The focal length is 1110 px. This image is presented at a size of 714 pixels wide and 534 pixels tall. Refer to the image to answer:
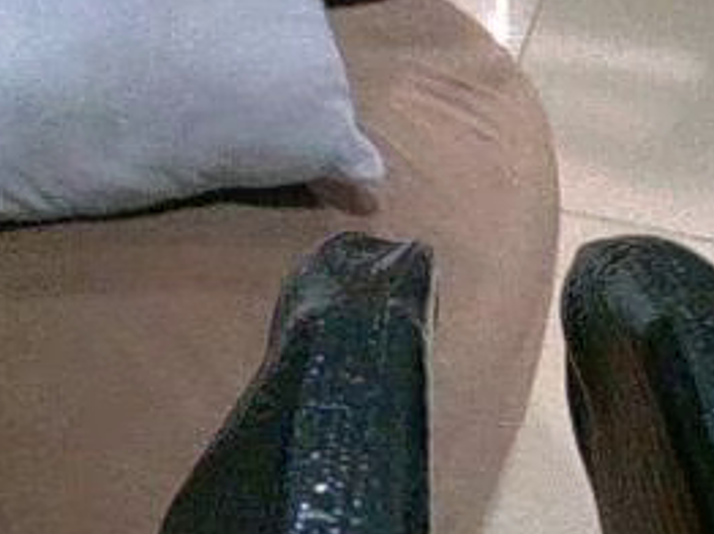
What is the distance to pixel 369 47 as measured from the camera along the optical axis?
30.82 inches

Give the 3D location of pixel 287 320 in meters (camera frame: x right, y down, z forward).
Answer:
(-0.005, 0.004, 0.084)

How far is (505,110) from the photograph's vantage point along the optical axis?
0.749m

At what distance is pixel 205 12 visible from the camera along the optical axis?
0.591m

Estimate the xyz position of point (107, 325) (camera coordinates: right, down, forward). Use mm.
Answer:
(-129, 29, 585)

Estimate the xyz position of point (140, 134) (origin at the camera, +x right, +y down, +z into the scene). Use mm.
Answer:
(-117, -72, 598)

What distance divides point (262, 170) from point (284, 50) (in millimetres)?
68

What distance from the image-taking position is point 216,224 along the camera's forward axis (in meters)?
0.638

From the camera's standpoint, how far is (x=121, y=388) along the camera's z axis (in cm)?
55.9

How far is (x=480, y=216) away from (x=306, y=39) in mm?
155

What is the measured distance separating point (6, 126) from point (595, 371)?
0.545 metres

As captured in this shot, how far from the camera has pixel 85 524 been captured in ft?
1.698

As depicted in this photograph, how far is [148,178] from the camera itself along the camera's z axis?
614 millimetres

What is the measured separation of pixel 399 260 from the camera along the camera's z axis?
93mm

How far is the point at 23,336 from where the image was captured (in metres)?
0.578

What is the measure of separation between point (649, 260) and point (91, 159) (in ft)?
1.779
